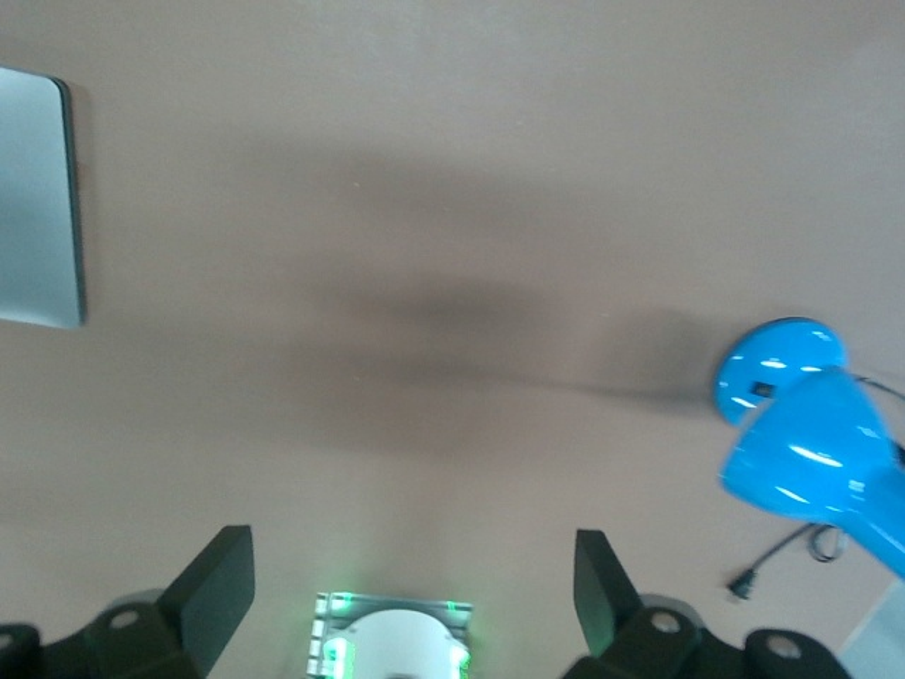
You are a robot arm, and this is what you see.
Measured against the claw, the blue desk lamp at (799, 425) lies right.
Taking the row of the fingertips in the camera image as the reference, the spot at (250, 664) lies below it.
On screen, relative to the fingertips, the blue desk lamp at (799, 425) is higher.
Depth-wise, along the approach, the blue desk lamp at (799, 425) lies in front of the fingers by 0.165 metres.
